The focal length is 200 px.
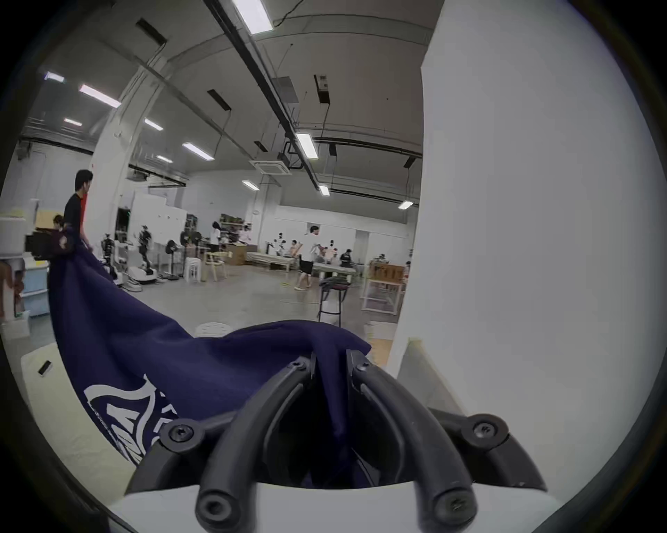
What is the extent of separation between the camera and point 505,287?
36.3 cm

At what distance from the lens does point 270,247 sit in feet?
23.629

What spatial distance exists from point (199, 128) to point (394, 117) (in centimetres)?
609.6

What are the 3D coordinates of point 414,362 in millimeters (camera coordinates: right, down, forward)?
(324, 383, 689)

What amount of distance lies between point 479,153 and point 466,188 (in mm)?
150

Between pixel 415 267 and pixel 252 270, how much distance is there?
238.34 inches

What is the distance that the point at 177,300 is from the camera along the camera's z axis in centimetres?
266.1

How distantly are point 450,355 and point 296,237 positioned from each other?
7.008 meters

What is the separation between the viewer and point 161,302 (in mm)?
2394

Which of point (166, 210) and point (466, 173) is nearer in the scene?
point (466, 173)

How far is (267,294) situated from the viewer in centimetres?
410.3

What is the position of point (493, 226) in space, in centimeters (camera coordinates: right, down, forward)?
(46.0, -11.8, 44.1)

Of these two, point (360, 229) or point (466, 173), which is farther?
point (360, 229)

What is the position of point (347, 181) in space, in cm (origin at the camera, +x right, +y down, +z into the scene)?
(55.1, -344.2, 745.9)

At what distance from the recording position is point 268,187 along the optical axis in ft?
24.018

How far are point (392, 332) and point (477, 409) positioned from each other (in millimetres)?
2897

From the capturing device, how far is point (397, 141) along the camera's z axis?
4.808 metres

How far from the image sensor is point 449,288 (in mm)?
666

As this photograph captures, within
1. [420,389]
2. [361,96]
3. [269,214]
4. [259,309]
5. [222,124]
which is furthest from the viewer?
[269,214]

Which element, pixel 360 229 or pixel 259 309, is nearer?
pixel 259 309

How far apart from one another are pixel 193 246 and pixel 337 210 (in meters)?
5.019

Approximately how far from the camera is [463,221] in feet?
2.040

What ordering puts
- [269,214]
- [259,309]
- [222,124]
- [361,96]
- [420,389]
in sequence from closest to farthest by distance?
[420,389], [259,309], [361,96], [222,124], [269,214]
